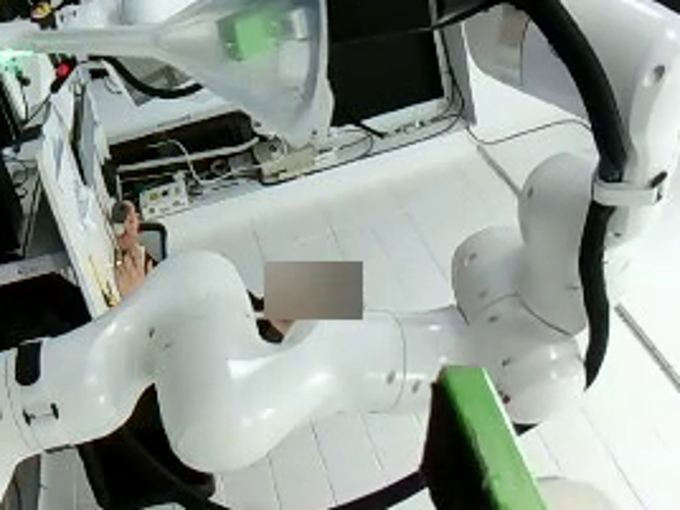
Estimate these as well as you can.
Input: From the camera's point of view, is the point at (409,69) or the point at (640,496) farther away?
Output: point at (409,69)
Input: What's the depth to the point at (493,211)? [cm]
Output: 454
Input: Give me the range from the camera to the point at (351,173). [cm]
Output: 508
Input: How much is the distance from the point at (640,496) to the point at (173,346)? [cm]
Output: 259
